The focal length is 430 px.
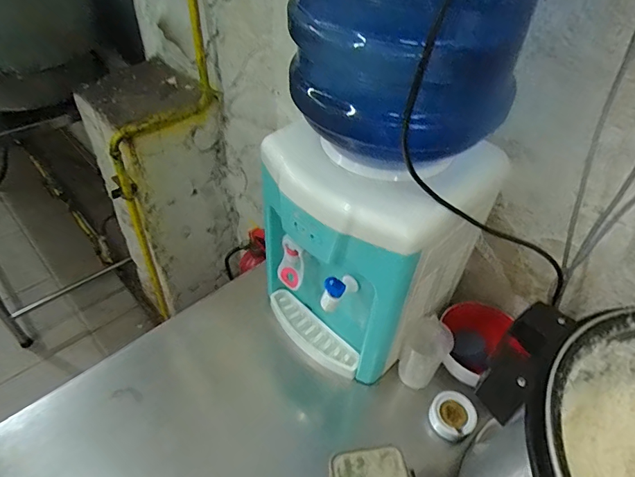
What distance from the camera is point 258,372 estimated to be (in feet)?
2.377

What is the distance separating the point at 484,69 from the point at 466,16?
6.2 cm

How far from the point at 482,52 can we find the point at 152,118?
2.769 feet

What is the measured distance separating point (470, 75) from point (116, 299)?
5.739ft

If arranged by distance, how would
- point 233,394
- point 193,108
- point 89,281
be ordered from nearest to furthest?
point 233,394
point 193,108
point 89,281

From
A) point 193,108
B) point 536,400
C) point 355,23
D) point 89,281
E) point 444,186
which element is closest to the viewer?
point 536,400

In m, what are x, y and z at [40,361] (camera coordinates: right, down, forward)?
(-1.086, 0.482, 1.674)

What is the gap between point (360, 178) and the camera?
2.008 feet

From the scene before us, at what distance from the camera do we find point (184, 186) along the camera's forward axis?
1254 millimetres

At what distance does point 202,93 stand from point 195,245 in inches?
20.17

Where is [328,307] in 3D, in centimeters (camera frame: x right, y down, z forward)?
(1.6, 10.0, 62.0)

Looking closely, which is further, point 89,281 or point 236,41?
point 89,281

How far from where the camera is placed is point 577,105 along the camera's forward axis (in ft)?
1.736

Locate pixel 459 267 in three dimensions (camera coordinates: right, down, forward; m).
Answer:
(0.239, 0.049, 0.716)

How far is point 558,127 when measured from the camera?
55.6cm

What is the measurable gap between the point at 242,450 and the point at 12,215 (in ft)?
7.127

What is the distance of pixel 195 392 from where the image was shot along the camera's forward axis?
701 millimetres

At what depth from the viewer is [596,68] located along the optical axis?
0.495 meters

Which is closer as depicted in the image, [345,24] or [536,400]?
[536,400]

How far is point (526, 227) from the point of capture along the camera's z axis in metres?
0.646

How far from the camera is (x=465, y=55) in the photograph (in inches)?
16.61

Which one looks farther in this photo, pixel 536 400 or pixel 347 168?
pixel 347 168

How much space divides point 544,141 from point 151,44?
3.952ft
